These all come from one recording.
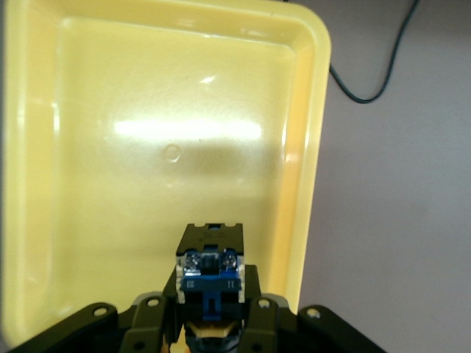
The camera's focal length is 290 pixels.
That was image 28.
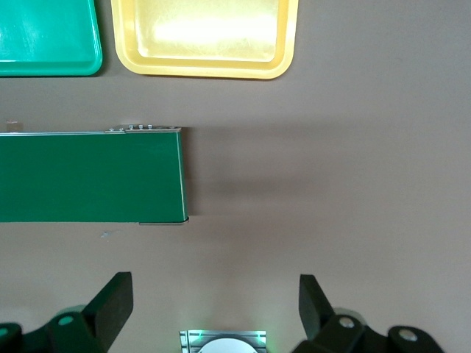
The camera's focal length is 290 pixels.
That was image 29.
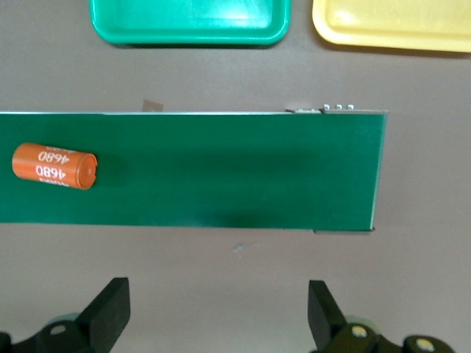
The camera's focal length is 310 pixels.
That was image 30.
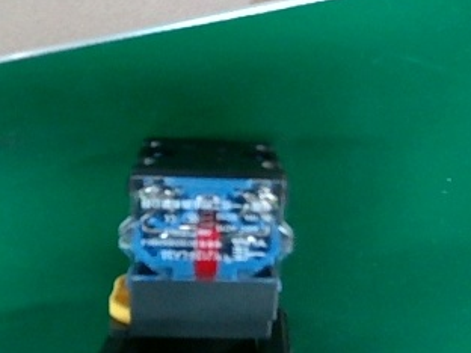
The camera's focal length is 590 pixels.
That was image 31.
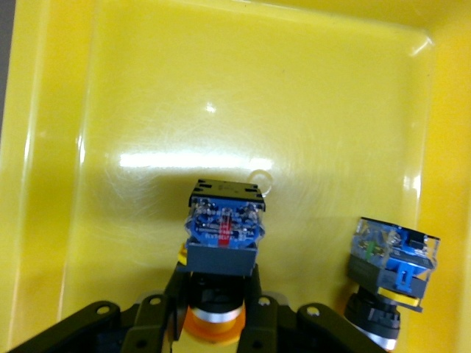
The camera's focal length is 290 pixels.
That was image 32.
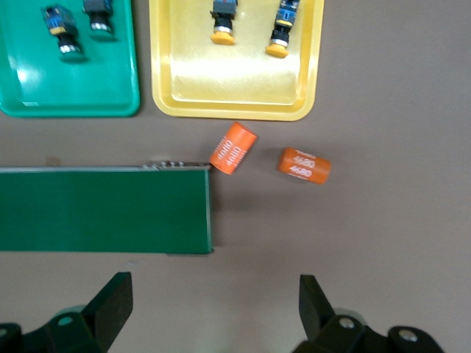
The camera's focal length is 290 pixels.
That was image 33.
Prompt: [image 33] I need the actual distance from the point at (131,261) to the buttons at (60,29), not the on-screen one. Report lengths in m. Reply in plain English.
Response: The direct distance between the point at (131,261) and the buttons at (60,29) works out to 0.435 m.

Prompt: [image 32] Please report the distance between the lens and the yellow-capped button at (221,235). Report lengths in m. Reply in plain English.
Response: The estimated depth of the yellow-capped button at (221,235) from the camera is 0.123 m.

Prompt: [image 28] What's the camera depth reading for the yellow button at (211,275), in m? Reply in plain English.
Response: The yellow button at (211,275) lies at roughly 0.118 m from the camera.

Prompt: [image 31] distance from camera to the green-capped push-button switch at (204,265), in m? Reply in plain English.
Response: From the lens, the green-capped push-button switch at (204,265) is about 0.128 m away.

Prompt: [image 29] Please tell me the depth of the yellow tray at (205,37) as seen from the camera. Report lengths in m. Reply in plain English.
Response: The depth of the yellow tray at (205,37) is 0.438 m.

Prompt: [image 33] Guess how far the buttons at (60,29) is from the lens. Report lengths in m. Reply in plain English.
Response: Relative to the camera, the buttons at (60,29) sits at a depth of 0.439 m.

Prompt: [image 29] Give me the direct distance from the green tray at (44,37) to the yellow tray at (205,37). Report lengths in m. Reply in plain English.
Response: The vector from the green tray at (44,37) to the yellow tray at (205,37) has a length of 0.255 m.

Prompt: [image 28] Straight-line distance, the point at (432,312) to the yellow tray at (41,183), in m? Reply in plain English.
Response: Taking depth into account, the point at (432,312) and the yellow tray at (41,183) are 0.426 m apart.

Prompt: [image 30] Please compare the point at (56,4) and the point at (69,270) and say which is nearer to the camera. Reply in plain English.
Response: Of the point at (56,4) and the point at (69,270), the lower depth value goes to the point at (56,4).

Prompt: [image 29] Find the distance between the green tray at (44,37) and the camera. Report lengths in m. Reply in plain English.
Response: The green tray at (44,37) sits 0.444 m from the camera.

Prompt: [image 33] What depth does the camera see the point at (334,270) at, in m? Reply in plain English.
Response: The range from the camera to the point at (334,270) is 0.568 m.

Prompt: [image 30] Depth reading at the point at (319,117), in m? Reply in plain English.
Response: The camera is separated from the point at (319,117) by 0.361 m.

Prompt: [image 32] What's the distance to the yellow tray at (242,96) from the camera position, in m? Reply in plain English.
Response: The yellow tray at (242,96) sits 0.175 m from the camera.

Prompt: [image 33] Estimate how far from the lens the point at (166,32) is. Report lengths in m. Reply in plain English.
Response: Relative to the camera, the point at (166,32) sits at a depth of 0.461 m.

